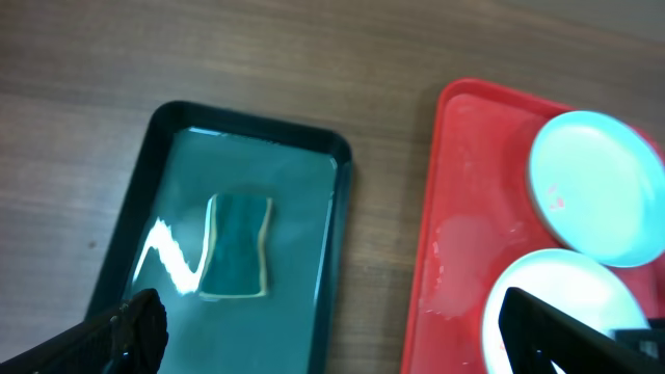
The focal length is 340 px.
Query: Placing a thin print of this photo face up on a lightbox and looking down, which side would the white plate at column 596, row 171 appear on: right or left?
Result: right
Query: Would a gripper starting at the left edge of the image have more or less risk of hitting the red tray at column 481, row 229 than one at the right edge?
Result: less
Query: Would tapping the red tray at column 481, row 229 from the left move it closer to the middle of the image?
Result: no
